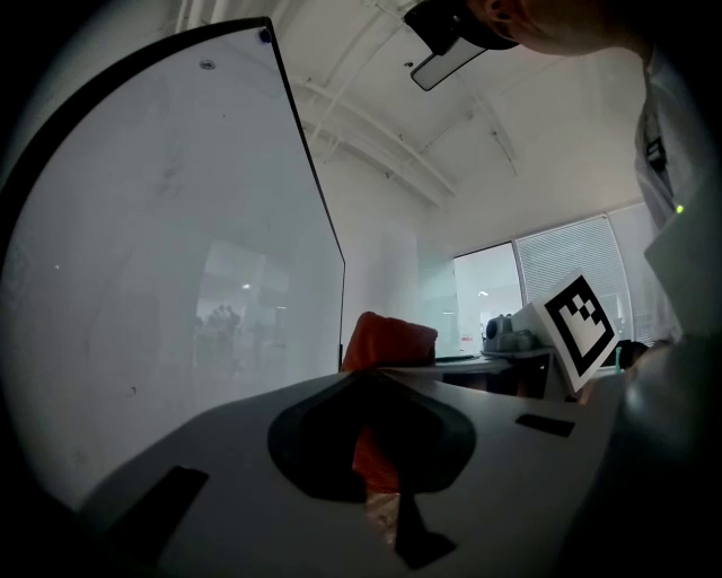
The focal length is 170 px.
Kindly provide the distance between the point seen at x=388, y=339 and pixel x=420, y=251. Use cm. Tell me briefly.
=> Around 213 cm, point to point.
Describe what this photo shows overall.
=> A wide, fisheye view of a white-walled room with a large whiteboard on the left and windows at the back right. An orange-red object sits in the middle near dark gripper parts, and a white block with a black-and-white square marker is to the right. Part of a person in light clothing shows at the upper right edge.
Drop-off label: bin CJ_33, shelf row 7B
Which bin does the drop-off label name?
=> The label names bin CJ_33.
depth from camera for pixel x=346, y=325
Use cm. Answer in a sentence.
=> The camera is 153 cm from pixel x=346, y=325.
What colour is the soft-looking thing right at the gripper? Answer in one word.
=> Orange-red
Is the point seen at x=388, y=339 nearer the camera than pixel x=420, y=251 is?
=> yep
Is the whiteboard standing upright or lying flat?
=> Standing upright
